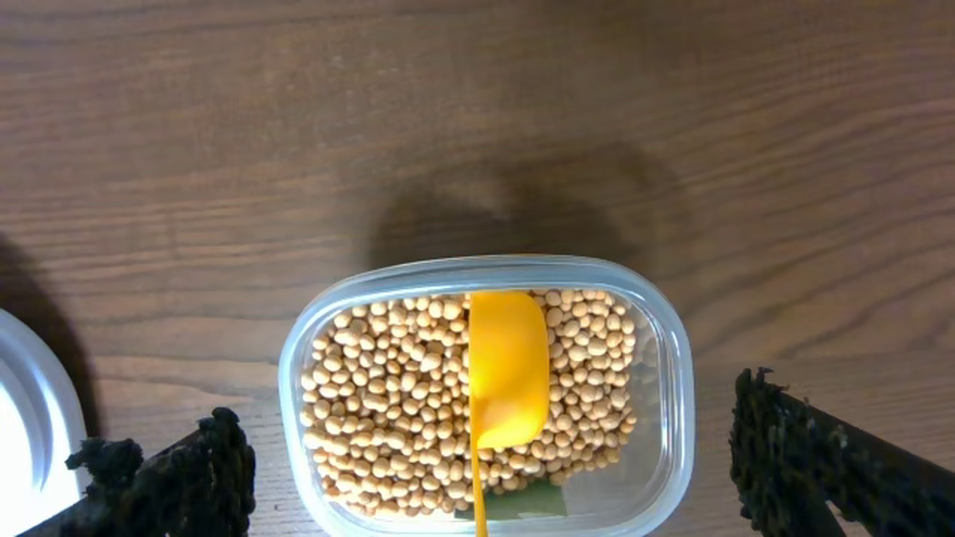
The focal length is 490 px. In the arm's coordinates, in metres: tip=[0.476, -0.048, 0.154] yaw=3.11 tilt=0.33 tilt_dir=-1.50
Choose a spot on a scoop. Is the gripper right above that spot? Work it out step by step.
Scoop: pixel (509, 357)
Spot straight below the gripper: (483, 327)
Gap right in the picture ≈ 0.010 m
Gap up in the picture ≈ -0.012 m
Picture right, in the arm's axes = (cos(yaw), sin(yaw)) = (cos(3.11), sin(3.11)) = (-1.000, 0.032)
Picture up, in the arm's axes = (-sin(yaw), cos(yaw)) = (-0.032, -1.000)
Move = gap right * picture right + gap up * picture up = 0.010 * (-1.000, 0.032) + (-0.012) * (-0.032, -1.000) = (-0.010, 0.012) m
Target = tip + move = (0.476, -0.048) + (-0.010, 0.012) = (0.466, -0.036) m
Distance to move = sqrt((-0.010)^2 + 0.012^2) = 0.016 m
Lined up (within 0.02 m)? 0.016 < 0.02, so yes
